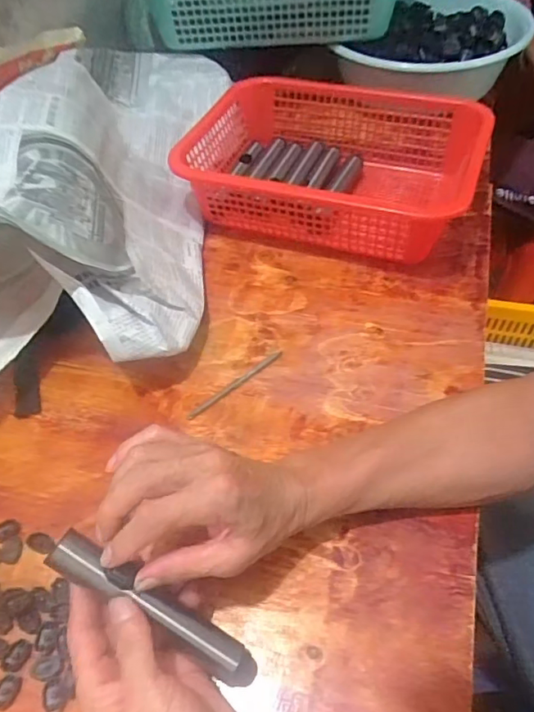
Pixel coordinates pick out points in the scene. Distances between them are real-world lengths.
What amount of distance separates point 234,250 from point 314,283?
0.114 m

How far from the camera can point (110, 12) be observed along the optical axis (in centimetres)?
76.8

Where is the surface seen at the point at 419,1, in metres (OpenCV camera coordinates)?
(0.217, -0.503, 0.770)

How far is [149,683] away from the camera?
267 mm

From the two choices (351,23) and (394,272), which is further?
(351,23)

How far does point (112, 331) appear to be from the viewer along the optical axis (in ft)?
1.478

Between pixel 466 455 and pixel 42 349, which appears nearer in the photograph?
pixel 466 455

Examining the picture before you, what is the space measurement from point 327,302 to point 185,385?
180 millimetres

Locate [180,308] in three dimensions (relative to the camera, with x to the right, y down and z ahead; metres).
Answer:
(-0.084, -0.046, 0.508)

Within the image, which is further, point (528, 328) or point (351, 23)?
point (528, 328)

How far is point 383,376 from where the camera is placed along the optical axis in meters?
0.503

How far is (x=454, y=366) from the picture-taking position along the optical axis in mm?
501

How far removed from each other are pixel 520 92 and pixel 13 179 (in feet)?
2.538

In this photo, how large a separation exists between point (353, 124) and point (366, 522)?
52.5 cm

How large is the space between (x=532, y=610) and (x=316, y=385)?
293 millimetres

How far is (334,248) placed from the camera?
0.614 m

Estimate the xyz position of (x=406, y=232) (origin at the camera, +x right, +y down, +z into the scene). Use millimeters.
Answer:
(150, -132, 567)

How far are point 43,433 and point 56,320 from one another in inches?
5.36

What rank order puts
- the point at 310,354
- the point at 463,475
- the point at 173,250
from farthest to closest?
the point at 173,250 > the point at 310,354 > the point at 463,475

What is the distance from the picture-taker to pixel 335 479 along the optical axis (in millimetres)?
373

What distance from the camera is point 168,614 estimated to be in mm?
322

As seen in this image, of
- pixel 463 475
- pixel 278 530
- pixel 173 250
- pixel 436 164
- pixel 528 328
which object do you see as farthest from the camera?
pixel 528 328

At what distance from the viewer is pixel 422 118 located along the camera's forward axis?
671mm
